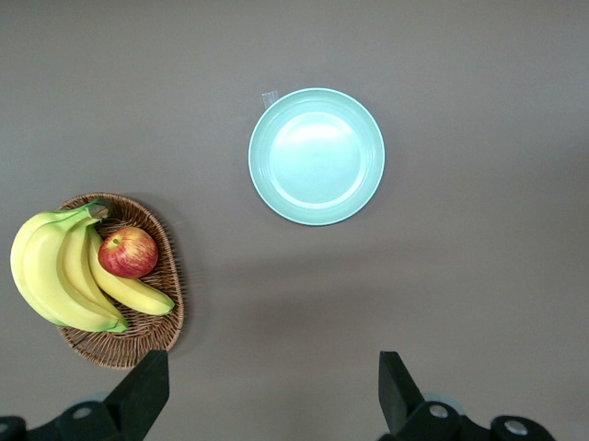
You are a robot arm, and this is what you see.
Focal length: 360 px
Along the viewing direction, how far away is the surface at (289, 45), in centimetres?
51.8 cm

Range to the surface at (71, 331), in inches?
21.8 in

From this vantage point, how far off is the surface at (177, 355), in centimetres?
58.4 cm

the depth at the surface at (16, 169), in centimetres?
54.8 cm

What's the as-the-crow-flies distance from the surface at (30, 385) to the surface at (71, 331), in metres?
0.146 m

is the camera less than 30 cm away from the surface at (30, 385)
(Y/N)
N

